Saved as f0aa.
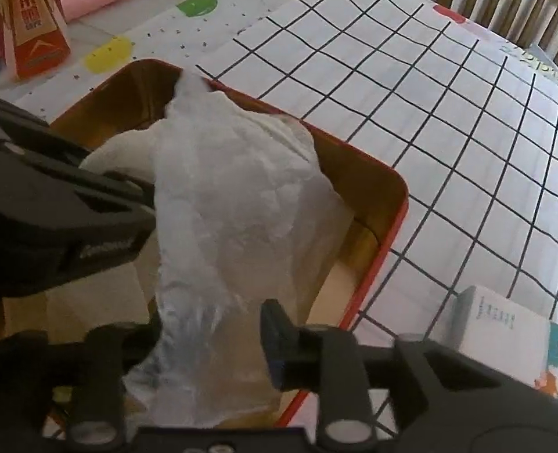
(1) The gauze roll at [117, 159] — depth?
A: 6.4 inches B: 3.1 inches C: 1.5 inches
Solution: A
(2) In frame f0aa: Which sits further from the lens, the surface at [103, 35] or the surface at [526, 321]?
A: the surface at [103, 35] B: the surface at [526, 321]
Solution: A
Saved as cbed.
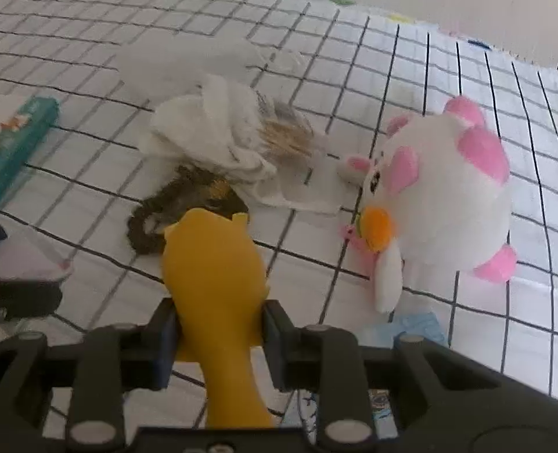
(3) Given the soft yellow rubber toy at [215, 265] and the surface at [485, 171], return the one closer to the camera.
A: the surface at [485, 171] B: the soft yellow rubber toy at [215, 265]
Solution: B
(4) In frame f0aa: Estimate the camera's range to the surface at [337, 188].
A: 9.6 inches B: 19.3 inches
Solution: A
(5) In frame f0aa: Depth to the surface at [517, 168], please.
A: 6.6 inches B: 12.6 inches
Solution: B
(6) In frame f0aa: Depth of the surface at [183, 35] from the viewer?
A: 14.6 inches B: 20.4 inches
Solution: A
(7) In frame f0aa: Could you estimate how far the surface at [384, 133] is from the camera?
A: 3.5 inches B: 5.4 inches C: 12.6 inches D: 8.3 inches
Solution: C
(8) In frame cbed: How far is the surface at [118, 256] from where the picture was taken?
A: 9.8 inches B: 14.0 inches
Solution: A
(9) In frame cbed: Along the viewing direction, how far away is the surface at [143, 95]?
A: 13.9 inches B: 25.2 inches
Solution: A
